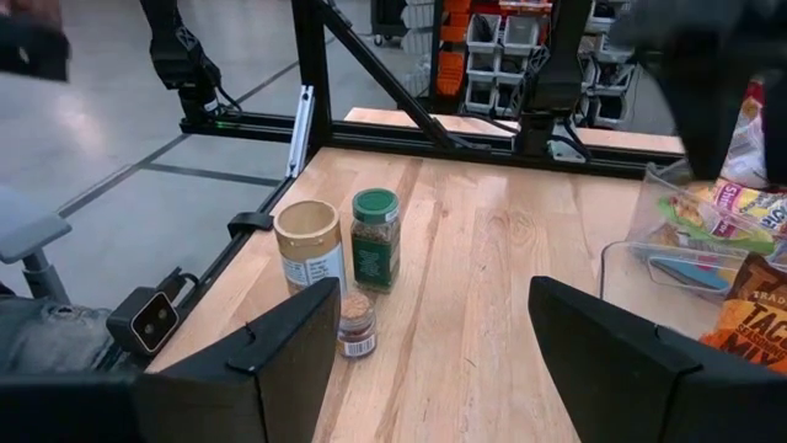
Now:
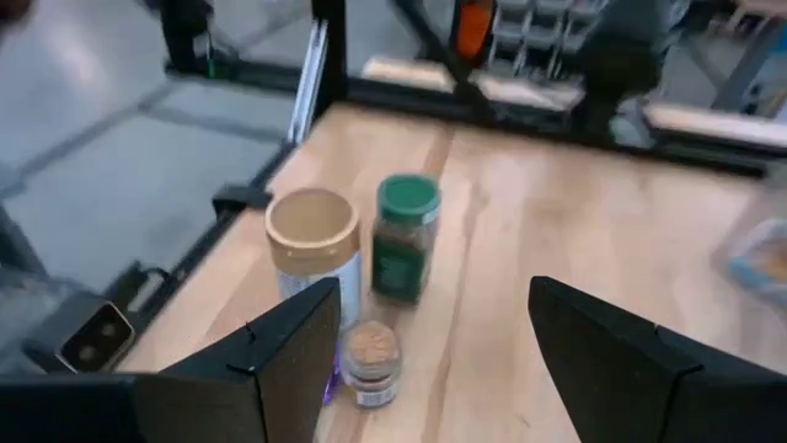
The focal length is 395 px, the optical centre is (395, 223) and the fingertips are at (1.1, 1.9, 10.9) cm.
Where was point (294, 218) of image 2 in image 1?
[294, 219]
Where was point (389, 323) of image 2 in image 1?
[367, 295]
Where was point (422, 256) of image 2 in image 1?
[389, 248]
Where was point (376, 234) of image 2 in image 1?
[354, 233]
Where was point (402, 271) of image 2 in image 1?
[375, 260]
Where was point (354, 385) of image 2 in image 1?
[342, 338]
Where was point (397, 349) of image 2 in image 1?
[371, 309]
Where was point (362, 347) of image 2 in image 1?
[346, 308]
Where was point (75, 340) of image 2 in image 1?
[141, 318]
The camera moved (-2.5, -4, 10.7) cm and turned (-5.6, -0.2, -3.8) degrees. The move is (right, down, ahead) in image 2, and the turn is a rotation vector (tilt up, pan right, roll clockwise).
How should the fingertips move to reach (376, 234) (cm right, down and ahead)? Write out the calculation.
In image 1: (354, 233)
Lens distortion: small
With the camera's turn undone = (354, 233) rotated by (5.6, 0.2, 3.8) degrees = (356, 192)
Shift in y = 192 - 234 = -42 px
Pixels from centre = 192 - 223 = -31 px
Depth = (focal length × move down - pixels from centre × move ahead) / shift = (395 × (-4) - (-31) × 10.7) / (-42) = (-1580 - (-331.7)) / (-42) = -1248.3 / (-42) = 29.7 cm
Right of the camera = (x - centre x) × depth / focal length = (376 - 395) × 29.7 / 395 = -1.4 cm
Down from the camera = (y - centre y) × depth / focal length = (234 - 223) × 29.7 / 395 = 0.8 cm
Offset = (right, down, depth) - fingertips = (-1.4, 0.8, 29.7) - (1.1, 1.9, 10.9) = (-2.5, -1.1, 18.8) cm
If I closed now, would that point be between the fingertips? no
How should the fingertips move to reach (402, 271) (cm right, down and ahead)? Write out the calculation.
In image 1: (375, 260)
Lens distortion: small
With the camera's turn undone = (375, 260) rotated by (5.6, 0.2, 3.8) degrees = (375, 220)
Shift in y = 220 - 271 = -51 px
Pixels from centre = 220 - 223 = -3 px
Depth = (focal length × move down - pixels from centre × move ahead) / shift = (395 × (-4) - (-3) × 10.7) / (-51) = (-1580 - (-32.1)) / (-51) = -1547.9 / (-51) = 30.4 cm
Right of the camera = (x - centre x) × depth / focal length = (402 - 395) × 30.4 / 395 = 0.5 cm
Down from the camera = (y - centre y) × depth / focal length = (271 - 223) × 30.4 / 395 = 3.7 cm
Offset = (right, down, depth) - fingertips = (0.5, 3.7, 30.4) - (1.1, 1.9, 10.9) = (-0.6, 1.8, 19.5) cm
If I closed now, would that point be between the fingertips? no
